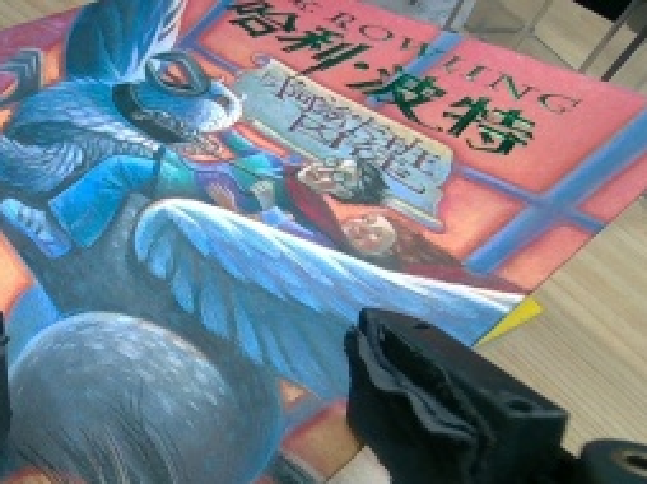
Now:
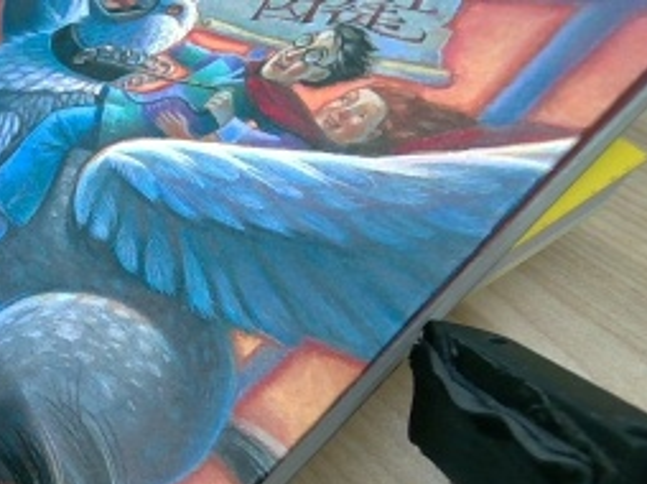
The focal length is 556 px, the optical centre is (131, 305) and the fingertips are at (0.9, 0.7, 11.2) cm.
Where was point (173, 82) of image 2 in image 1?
[222, 161]
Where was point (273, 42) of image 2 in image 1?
[306, 154]
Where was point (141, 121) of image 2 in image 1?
[194, 185]
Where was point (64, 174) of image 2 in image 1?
[125, 212]
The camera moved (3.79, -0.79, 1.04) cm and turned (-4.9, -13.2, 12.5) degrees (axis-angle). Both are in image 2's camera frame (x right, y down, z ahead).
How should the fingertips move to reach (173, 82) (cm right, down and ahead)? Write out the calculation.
In image 1: (222, 161)
Lens distortion: small
Corrected for the turn = (222, 161) rotated by (4.9, 13.2, -12.5) degrees = (322, 66)
Parallax in x = 322 - 173 = 149 px
Pixels from centre = 322 - 131 = 191 px
Depth = (focal length * move right - pixels from centre * move ahead) / parallax = (556 * 3.79 - 191 * 1.04) / 149 = (2107.24 - 198.64) / 149 = 1908.6 / 149 = 12.8 cm
Right of the camera = (x - centre x) * depth / focal length = (173 - 131) * 12.8 / 556 = 1.0 cm
Down from the camera = (y - centre y) * depth / focal length = (82 - 305) * 12.8 / 556 = -5.1 cm
From the fingertips = (right, down, depth) - fingertips = (1.0, -5.1, 12.8) - (0.9, 0.7, 11.2) = (0.1, -5.8, 1.6) cm
Between the fingers? no
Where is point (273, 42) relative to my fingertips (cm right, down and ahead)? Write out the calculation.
In image 1: (306, 154)
Lens distortion: small
Corrected for the turn = (306, 154) rotated by (4.9, 13.2, -12.5) degrees = (419, 29)
Parallax in x = 419 - 273 = 146 px
Pixels from centre = 419 - 131 = 288 px
Depth = (focal length * move right - pixels from centre * move ahead) / parallax = (556 * 3.79 - 288 * 1.04) / 146 = (2107.24 - 299.52) / 146 = 1807.72 / 146 = 12.4 cm
Right of the camera = (x - centre x) * depth / focal length = (273 - 131) * 12.4 / 556 = 3.2 cm
Down from the camera = (y - centre y) * depth / focal length = (42 - 305) * 12.4 / 556 = -5.9 cm
From the fingertips = (right, down, depth) - fingertips = (3.2, -5.9, 12.4) - (0.9, 0.7, 11.2) = (2.3, -6.6, 1.2) cm
Between the fingers? no
